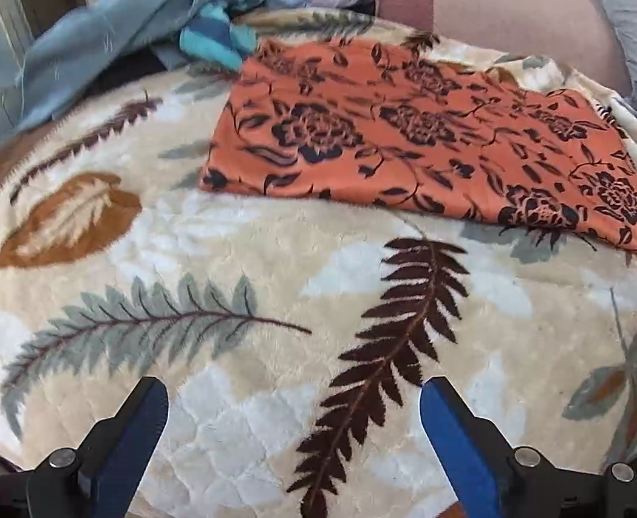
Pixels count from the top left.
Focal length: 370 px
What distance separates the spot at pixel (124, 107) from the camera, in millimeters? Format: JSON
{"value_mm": 415}
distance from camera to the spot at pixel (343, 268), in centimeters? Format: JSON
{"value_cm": 25.5}
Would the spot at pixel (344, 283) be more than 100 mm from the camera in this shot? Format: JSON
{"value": true}
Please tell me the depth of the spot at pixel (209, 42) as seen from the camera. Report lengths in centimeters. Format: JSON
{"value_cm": 44.3}
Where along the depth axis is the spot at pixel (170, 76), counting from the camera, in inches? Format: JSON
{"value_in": 18.1}
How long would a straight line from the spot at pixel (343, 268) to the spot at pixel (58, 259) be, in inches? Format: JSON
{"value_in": 9.1}
